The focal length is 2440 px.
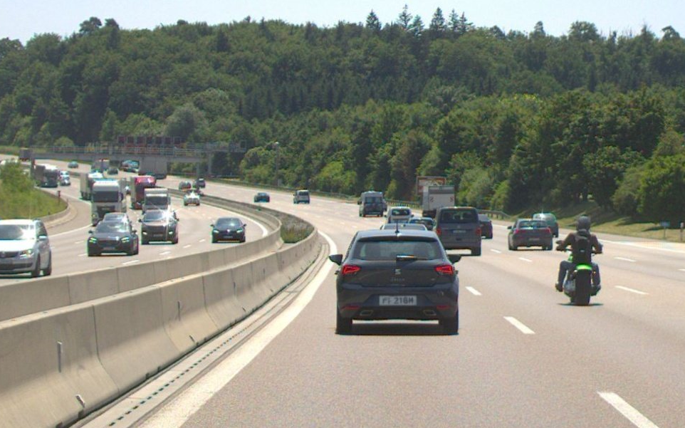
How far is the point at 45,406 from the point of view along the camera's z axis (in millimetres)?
16988

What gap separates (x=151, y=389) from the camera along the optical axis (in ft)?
72.6

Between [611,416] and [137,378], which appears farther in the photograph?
[137,378]

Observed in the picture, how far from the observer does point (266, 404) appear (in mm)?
21710

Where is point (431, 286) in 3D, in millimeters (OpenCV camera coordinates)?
(1157, 946, 31841)

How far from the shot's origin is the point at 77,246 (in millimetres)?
71131

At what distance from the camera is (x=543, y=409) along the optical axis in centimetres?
2112

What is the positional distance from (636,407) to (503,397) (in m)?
1.69

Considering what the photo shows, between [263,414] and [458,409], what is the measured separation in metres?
1.73

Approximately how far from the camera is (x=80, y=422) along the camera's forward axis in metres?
17.9

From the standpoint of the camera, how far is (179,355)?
25766 millimetres

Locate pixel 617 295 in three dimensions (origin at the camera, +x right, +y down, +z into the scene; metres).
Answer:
(4.90, 1.46, 43.38)

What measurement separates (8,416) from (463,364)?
13.3m

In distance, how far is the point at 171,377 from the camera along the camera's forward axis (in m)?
23.9

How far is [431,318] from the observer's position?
104 feet

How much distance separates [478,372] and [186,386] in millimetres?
3893

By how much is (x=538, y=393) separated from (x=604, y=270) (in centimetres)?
2085

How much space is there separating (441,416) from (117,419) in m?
2.69

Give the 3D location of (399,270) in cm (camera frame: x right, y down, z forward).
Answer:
(74, 75, 3196)
